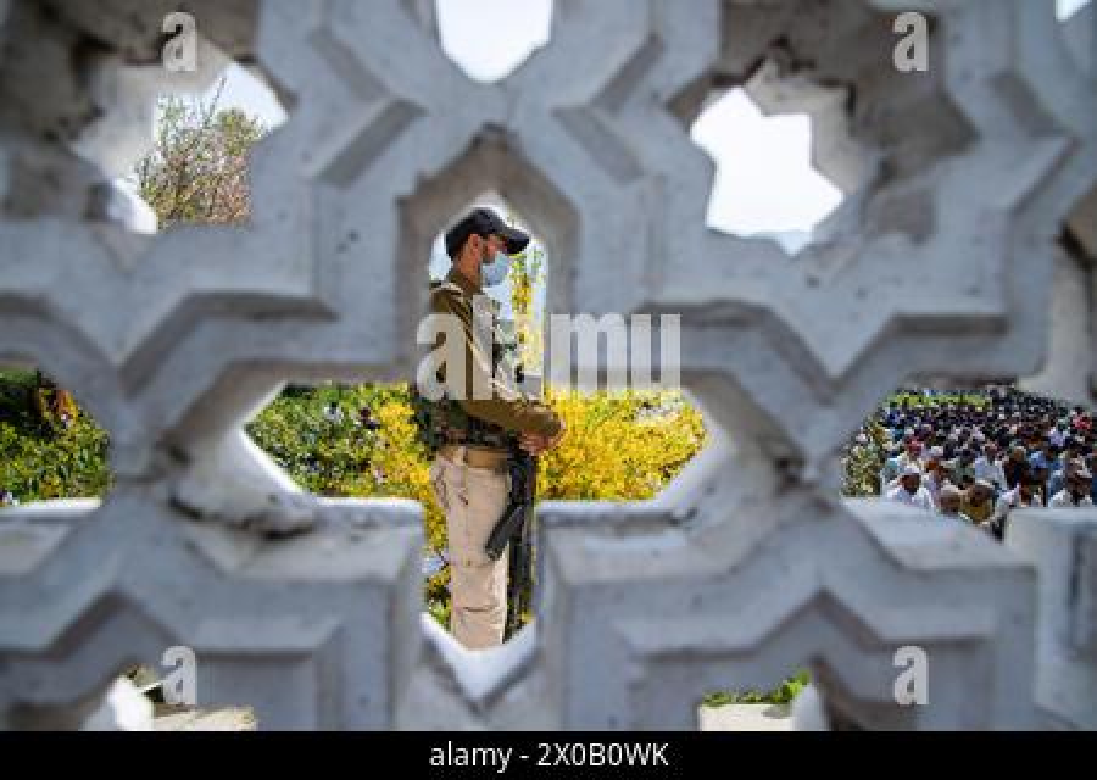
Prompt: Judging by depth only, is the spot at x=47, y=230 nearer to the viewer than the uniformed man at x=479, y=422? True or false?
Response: true

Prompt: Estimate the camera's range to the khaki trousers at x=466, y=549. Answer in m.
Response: ~4.3 m

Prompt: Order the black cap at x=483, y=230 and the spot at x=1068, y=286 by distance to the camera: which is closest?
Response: the spot at x=1068, y=286

